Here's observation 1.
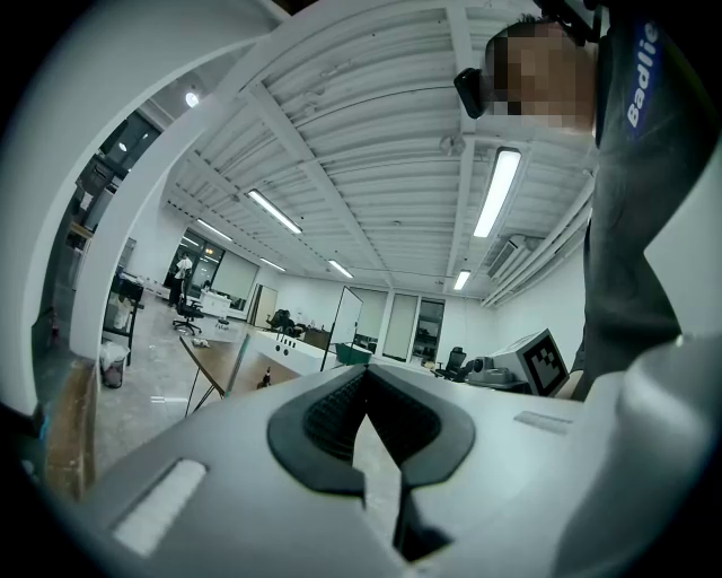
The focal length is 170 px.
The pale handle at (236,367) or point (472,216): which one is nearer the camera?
the pale handle at (236,367)
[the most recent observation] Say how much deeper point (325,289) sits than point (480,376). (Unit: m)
5.61 metres
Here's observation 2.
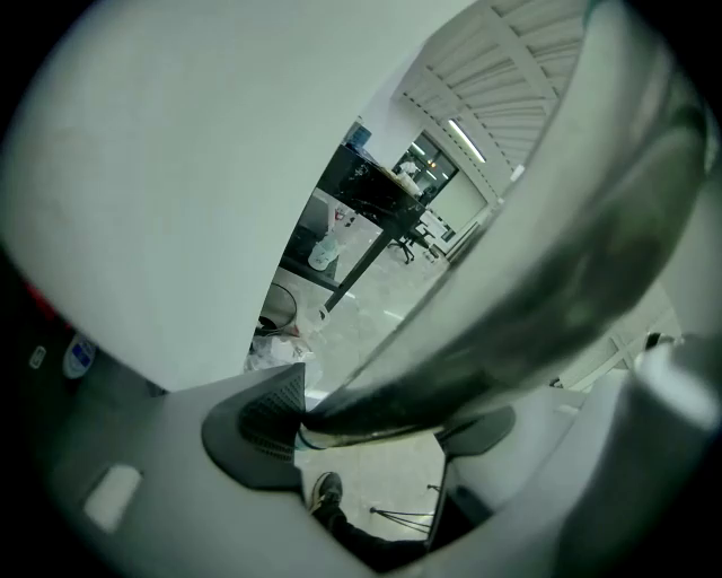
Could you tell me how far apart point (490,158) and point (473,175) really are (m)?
1.43 metres
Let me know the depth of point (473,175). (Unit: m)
4.21 metres
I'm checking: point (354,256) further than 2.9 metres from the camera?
nope
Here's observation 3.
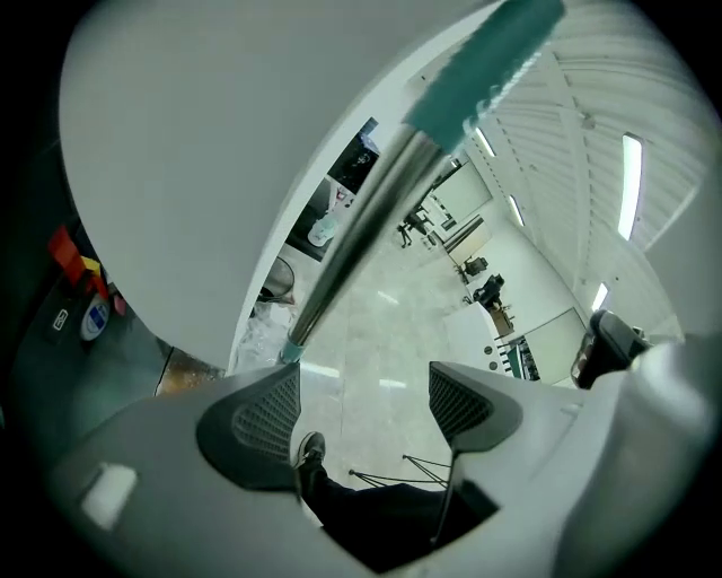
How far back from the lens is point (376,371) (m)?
1.13 metres
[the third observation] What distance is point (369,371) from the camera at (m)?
1.10 metres
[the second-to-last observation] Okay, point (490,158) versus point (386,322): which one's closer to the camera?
point (386,322)
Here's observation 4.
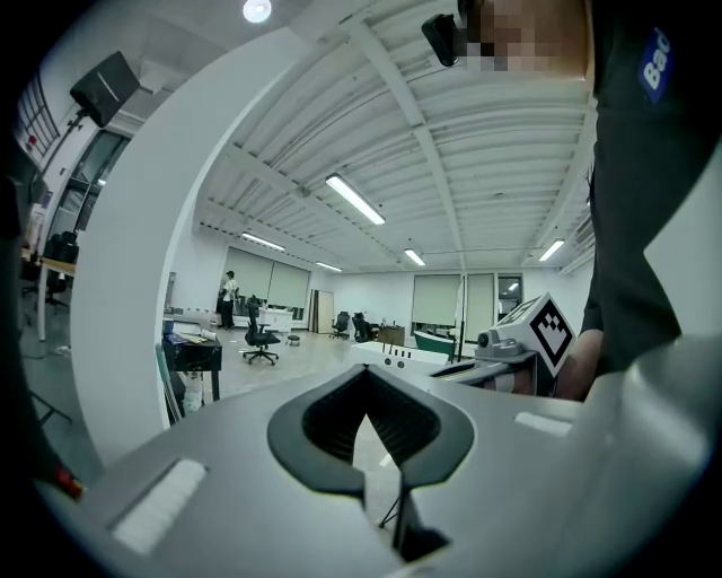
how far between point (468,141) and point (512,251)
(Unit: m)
3.28 metres
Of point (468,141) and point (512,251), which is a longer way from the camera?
point (512,251)
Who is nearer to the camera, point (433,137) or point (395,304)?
point (433,137)
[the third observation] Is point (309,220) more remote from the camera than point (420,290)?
nope
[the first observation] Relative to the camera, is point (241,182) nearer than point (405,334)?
yep
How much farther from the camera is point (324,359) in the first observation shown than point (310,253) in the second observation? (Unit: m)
1.42 metres
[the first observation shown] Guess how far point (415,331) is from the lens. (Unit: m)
4.94 metres
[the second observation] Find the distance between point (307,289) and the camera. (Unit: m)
1.16 metres
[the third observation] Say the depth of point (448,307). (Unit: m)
2.84 metres
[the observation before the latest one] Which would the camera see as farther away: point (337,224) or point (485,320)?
point (485,320)
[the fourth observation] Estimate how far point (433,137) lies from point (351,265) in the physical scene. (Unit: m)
4.54 metres
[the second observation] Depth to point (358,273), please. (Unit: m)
0.74 metres
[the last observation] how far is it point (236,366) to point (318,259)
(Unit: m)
4.08 metres
